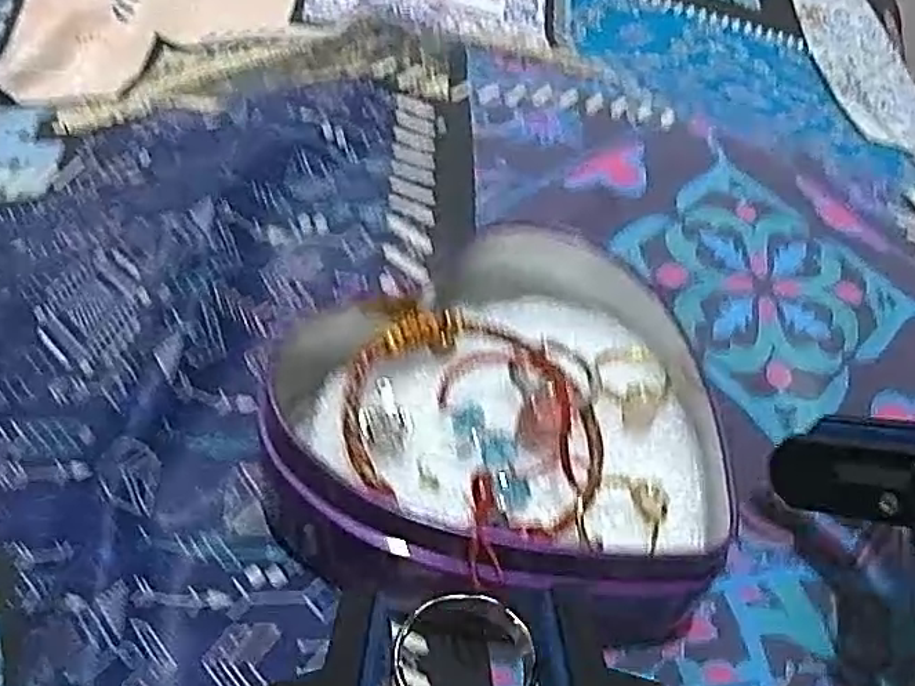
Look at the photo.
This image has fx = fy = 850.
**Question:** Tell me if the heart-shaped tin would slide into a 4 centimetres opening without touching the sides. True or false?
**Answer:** false

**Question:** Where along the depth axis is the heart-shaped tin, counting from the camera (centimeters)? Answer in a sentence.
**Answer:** The camera sees the heart-shaped tin at a depth of 15.8 centimetres.

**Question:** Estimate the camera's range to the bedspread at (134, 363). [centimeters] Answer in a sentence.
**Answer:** From the viewpoint of this photo, the bedspread is 19.6 centimetres away.

